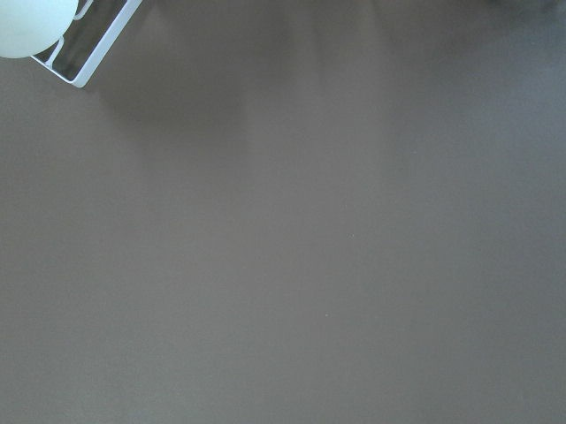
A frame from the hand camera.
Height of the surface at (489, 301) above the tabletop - 0.0 cm
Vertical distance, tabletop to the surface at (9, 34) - 9.3 cm
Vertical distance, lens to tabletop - 32.0 cm
